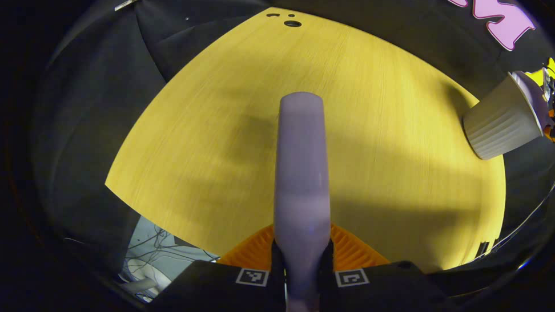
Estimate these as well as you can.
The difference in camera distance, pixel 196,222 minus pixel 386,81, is -0.119 meters.
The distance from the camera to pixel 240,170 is 0.251 meters.
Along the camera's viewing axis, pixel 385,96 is 0.319 meters out.
